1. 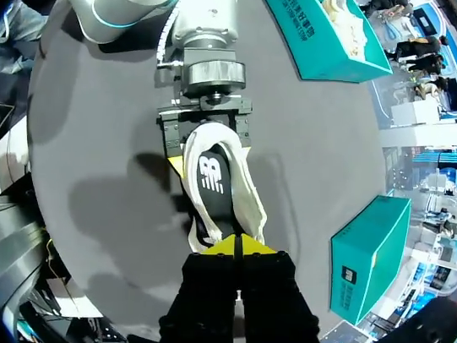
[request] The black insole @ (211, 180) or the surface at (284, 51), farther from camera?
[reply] surface at (284, 51)
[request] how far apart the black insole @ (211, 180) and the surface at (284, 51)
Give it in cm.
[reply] 33.9
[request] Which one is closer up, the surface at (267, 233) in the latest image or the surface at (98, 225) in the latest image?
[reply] surface at (98, 225) in the latest image
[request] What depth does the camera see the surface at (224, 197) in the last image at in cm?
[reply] 26.8
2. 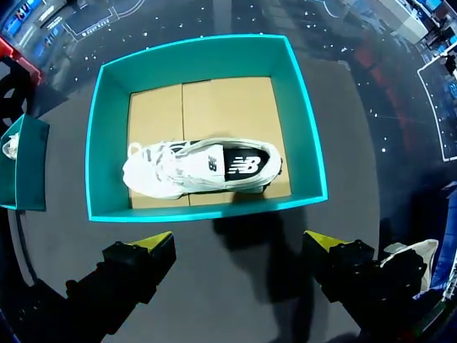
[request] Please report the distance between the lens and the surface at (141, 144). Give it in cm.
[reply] 36.9
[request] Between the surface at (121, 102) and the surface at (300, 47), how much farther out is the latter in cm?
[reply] 14.9
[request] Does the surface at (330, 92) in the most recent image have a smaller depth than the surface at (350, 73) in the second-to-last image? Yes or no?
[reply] No.
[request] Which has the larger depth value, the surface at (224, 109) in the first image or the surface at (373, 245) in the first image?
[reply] surface at (373, 245) in the first image
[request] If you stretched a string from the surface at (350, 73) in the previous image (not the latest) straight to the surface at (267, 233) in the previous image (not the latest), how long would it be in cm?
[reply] 42.4
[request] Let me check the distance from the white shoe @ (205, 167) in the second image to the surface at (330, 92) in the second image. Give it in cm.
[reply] 38.8
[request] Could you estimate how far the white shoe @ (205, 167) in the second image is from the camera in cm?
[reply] 25.9
